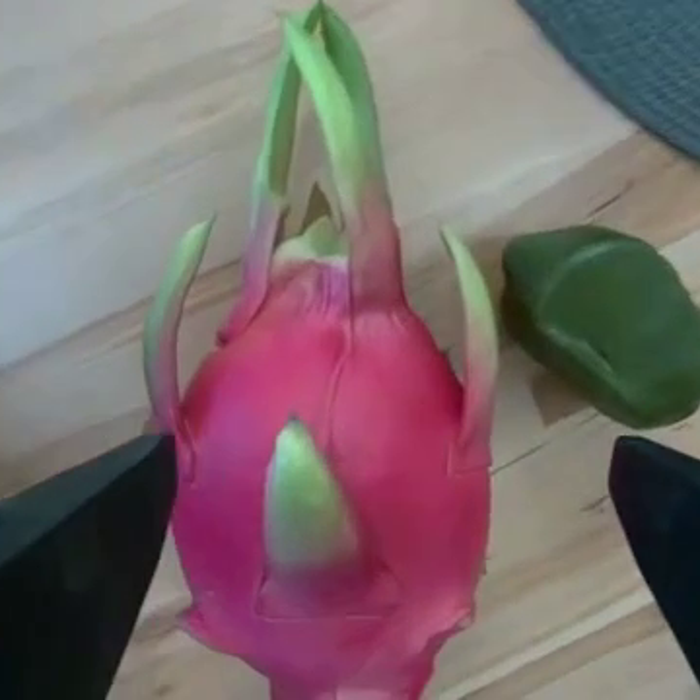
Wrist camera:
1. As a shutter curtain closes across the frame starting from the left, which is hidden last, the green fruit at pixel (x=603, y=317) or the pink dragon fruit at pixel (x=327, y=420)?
The green fruit.
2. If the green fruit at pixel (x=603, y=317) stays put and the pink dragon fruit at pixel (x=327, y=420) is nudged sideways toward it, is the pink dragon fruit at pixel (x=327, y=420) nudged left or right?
Right.
